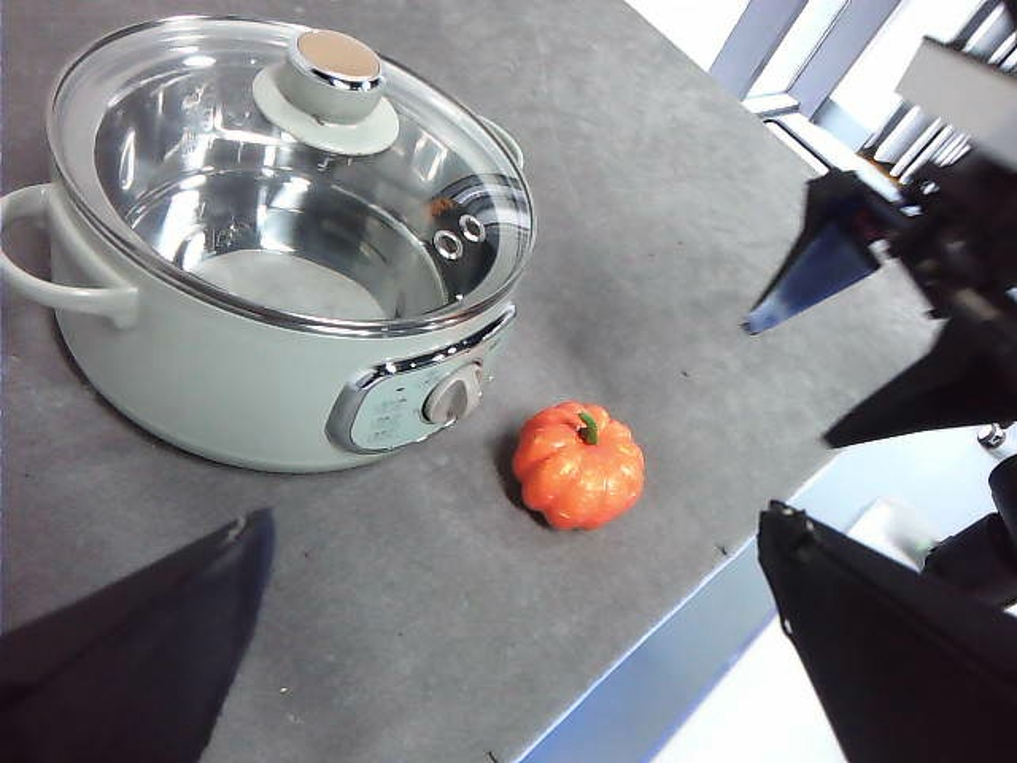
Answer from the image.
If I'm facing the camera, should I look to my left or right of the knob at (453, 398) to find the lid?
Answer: Right
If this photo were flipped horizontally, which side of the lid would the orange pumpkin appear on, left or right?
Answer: Left
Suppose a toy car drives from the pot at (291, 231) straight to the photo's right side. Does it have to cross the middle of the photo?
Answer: Yes
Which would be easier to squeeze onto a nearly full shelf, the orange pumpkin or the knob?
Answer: The knob
